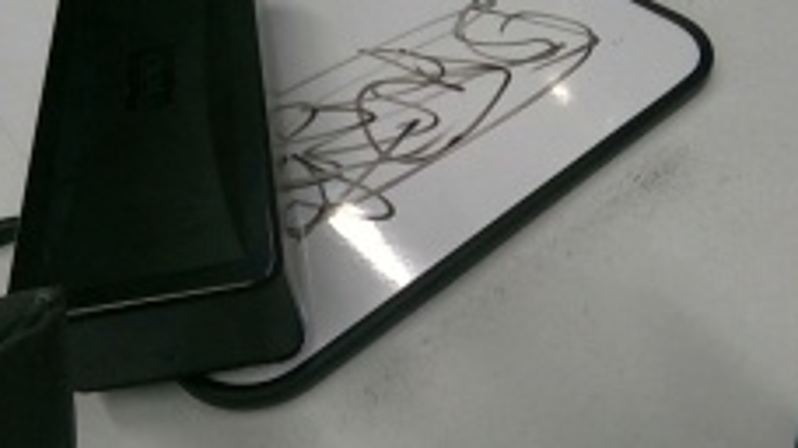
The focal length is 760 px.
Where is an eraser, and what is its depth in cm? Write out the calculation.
Pixel: (148, 134)
Endpoints: (31, 173), (270, 139)
Size in pixels = √((270 − 31)² + (173 − 139)²) = 241 px
Actual size ≈ 4.8 cm
Depth = focal length × actual size / size in pixels = 760 × 4.8 / 241 = 15.1 cm
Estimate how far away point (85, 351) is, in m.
0.136
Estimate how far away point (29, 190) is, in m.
0.148
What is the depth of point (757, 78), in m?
0.194
